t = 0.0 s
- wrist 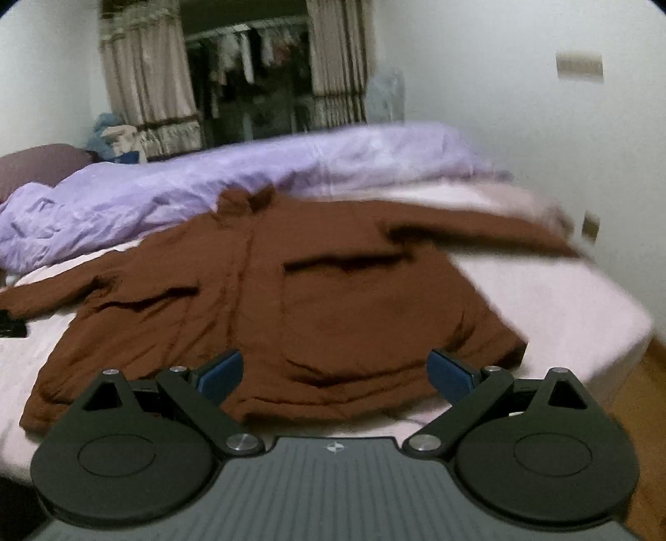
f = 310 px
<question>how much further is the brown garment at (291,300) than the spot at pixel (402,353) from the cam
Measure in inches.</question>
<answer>I'd say 3.4in.</answer>
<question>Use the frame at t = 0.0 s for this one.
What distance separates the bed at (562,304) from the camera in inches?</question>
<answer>Somewhere near 12.2in.</answer>
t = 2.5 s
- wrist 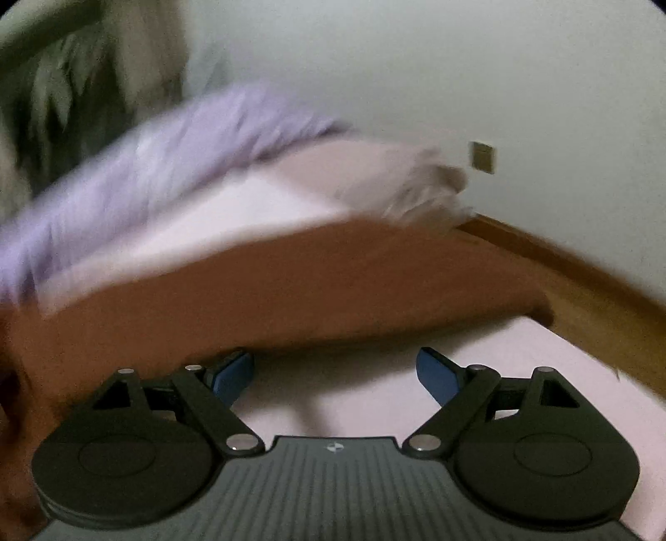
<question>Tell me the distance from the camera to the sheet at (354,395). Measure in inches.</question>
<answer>5.9in, roughly.</answer>
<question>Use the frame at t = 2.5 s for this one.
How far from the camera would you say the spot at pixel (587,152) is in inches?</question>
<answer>Roughly 21.0in.</answer>
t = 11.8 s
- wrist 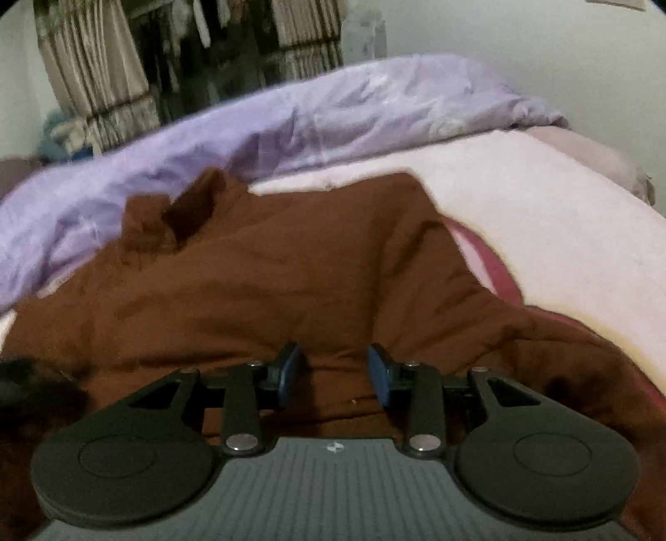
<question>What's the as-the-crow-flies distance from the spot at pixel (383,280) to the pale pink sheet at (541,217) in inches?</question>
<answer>About 7.1in, straight-line.</answer>
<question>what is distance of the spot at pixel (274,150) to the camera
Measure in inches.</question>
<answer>Approximately 15.5in.</answer>
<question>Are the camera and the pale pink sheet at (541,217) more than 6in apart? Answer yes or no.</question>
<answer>Yes</answer>
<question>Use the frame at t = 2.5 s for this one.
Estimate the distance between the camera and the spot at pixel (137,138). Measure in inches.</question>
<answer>It's about 21.9in away.</answer>
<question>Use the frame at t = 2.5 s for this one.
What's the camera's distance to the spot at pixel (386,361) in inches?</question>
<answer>The spot at pixel (386,361) sits about 6.4in away.</answer>
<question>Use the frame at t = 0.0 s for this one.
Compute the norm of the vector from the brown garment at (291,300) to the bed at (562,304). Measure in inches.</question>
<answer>The distance is about 13.1in.</answer>
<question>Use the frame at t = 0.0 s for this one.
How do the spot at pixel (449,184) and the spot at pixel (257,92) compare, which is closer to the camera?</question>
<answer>It's the spot at pixel (449,184).</answer>
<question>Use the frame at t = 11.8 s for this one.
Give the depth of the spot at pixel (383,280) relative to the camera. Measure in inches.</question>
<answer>Estimated at 6.4in.</answer>
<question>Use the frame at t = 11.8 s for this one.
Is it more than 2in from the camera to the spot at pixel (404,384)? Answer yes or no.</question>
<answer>Yes</answer>
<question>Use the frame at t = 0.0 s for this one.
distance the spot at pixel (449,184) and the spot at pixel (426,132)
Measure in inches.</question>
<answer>My estimate is 13.6in.</answer>
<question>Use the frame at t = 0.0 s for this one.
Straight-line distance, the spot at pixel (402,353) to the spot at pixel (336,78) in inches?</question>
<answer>About 102.7in apart.</answer>
